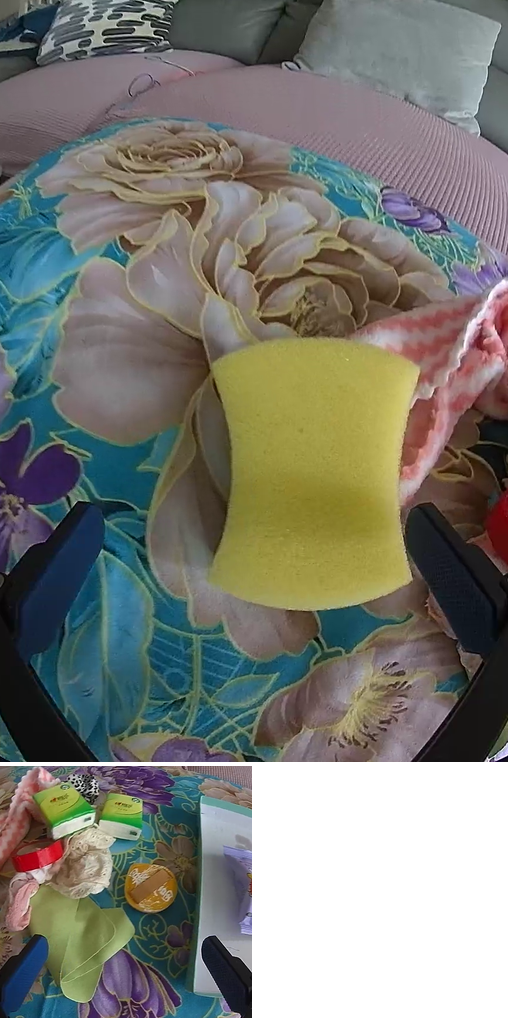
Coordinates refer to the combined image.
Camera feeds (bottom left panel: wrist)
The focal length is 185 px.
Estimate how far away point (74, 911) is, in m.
0.17
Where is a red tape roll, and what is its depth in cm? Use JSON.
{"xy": [39, 855], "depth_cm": 14.6}
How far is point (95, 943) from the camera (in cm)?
15.6
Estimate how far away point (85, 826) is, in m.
0.18
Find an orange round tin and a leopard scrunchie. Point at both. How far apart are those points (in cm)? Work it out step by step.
Orange round tin: pixel (151, 891), depth ≈ 16.6 cm
Leopard scrunchie: pixel (85, 785), depth ≈ 22.1 cm
Offset in the image plane ≈ 15.8 cm
Depth offset = 22.1 − 16.6 = 5.5 cm
Straight-line distance = √(offset in the image plane² + depth offset²) = √(15.8² + 5.5²) = 16.7 cm
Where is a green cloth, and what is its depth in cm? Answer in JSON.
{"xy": [83, 937], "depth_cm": 15.9}
